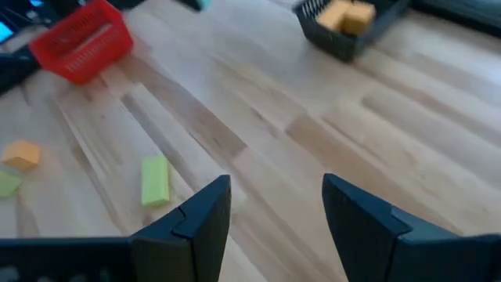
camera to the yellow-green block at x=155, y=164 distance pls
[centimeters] 32.4 centimeters.
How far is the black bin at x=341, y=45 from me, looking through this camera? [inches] 13.4 inches.
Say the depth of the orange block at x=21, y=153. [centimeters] 36.5 centimeters.
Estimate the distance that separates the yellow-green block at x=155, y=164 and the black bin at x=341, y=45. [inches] 11.5 inches.
